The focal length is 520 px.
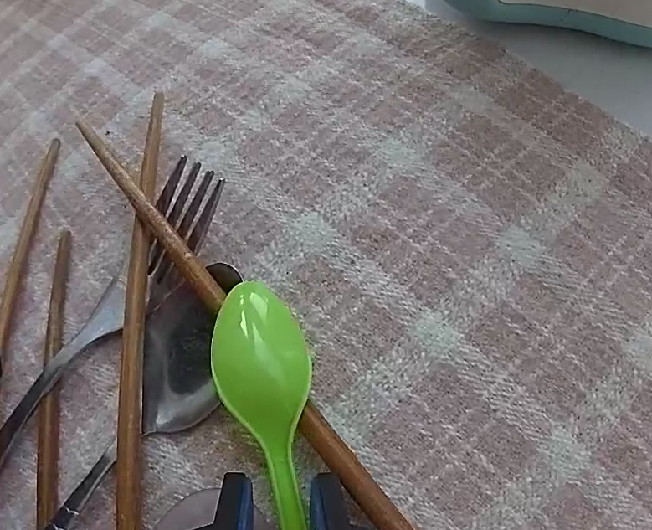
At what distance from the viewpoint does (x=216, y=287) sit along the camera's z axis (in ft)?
0.472

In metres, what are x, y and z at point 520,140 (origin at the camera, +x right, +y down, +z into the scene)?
(0.065, -0.044, 0.162)

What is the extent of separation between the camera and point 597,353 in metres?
0.129

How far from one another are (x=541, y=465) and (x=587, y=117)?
0.395 feet

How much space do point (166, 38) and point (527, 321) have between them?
19.1 cm

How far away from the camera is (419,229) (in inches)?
5.99

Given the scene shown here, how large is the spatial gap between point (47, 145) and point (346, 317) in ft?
0.501

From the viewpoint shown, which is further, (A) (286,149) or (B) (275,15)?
(B) (275,15)

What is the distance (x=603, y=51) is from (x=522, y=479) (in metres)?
0.172

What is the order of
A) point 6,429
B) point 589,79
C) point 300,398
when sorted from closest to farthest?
point 300,398
point 6,429
point 589,79

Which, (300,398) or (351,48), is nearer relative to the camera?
(300,398)

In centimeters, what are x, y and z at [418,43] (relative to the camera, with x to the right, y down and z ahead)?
(3.7, -8.7, 18.7)

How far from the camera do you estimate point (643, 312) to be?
5.18 inches

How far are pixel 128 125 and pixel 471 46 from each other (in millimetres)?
138

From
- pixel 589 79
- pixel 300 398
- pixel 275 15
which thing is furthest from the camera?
pixel 275 15

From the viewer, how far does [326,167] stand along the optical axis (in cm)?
16.7

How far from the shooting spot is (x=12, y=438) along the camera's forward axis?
5.49 inches

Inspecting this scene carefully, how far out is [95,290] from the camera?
6.30 inches

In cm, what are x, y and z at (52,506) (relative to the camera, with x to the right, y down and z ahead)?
(-8.3, 7.1, 12.7)

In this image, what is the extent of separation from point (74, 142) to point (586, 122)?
197mm

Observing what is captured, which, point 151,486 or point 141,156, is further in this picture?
point 141,156

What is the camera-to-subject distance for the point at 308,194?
6.41 inches

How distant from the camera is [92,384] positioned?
0.477ft
